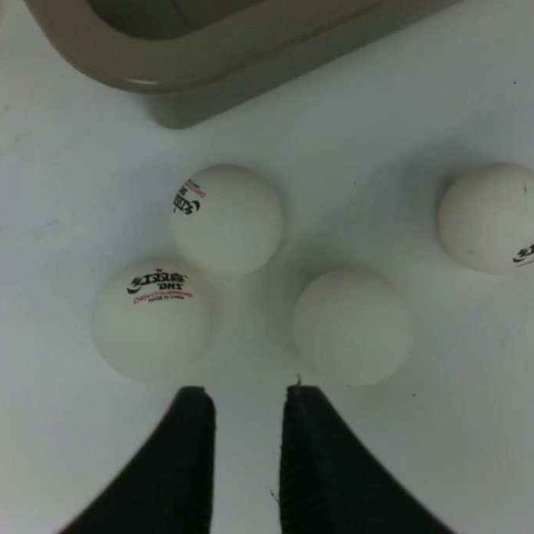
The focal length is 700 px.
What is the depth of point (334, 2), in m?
0.19
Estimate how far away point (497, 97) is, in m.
0.29
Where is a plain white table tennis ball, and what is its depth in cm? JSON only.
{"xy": [227, 213], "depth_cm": 22.7}
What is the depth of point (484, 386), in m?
0.25
